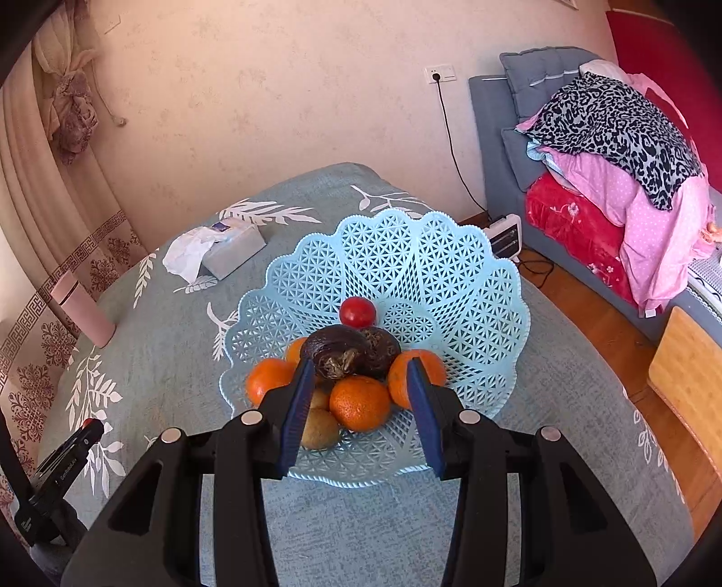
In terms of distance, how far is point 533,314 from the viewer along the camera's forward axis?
0.186 metres

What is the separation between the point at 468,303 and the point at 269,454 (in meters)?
0.171

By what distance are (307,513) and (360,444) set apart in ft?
0.206

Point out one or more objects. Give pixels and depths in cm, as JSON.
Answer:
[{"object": "heater", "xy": [504, 238], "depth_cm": 114.6}, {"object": "basket", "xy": [406, 271], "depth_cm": 24.1}, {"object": "red tomato", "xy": [358, 312], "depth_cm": 21.6}, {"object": "brownish fruit", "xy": [320, 428], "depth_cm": 14.3}]

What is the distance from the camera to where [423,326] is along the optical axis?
21.2cm

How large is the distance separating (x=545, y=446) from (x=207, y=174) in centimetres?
119.9

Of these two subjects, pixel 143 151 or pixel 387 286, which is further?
pixel 143 151

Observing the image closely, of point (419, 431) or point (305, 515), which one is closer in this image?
point (419, 431)

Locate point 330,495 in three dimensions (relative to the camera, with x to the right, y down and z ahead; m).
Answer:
(-0.017, 0.127, 0.144)

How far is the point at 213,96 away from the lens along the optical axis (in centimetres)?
74.7

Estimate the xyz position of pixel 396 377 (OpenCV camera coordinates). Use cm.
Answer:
(2.3, 4.8, 16.0)

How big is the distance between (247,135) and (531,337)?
3.667 ft

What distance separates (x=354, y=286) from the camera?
0.256m

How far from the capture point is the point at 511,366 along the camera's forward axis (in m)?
0.123

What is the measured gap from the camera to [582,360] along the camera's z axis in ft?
0.476

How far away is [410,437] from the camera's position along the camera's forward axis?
0.144 meters

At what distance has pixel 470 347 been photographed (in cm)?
17.5

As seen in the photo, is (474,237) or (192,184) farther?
(192,184)
